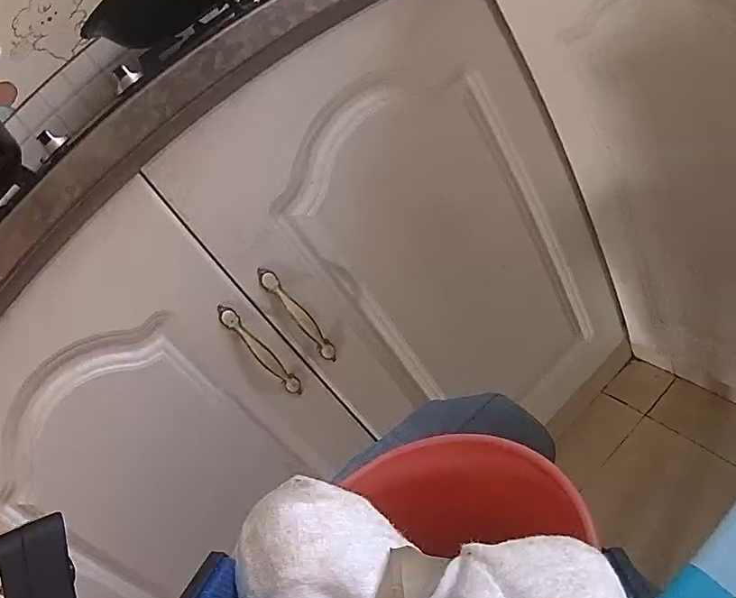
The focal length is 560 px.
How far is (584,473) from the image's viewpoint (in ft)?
2.658

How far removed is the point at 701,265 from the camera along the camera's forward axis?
585 mm

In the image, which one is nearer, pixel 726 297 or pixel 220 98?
pixel 220 98

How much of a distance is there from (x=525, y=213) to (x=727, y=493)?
1.636 ft

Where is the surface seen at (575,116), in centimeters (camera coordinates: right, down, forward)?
(23.4, -22.4, 60.2)

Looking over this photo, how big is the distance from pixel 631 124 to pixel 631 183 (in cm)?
8.8

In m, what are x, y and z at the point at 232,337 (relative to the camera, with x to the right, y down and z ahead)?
(-0.134, 0.035, 0.540)

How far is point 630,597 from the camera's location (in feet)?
0.270

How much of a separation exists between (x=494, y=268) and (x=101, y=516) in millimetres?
538

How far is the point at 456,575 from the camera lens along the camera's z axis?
9.3cm

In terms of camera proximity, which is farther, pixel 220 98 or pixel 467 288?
pixel 467 288

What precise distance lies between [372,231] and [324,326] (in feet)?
0.366

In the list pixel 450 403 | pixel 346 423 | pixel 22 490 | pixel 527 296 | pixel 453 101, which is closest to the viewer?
pixel 450 403

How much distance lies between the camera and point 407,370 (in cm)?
65.2

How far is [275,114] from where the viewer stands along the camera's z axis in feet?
1.651

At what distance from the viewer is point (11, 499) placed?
1.503 feet

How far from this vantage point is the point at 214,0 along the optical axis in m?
0.628

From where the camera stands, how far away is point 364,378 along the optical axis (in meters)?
0.628

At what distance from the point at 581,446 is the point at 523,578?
849 millimetres

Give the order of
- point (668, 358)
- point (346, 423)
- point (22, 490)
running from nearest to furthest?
1. point (22, 490)
2. point (346, 423)
3. point (668, 358)

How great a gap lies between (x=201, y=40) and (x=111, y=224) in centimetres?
17.9

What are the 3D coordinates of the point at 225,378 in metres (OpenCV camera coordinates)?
(-0.145, 0.076, 0.547)

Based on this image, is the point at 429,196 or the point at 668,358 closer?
the point at 429,196
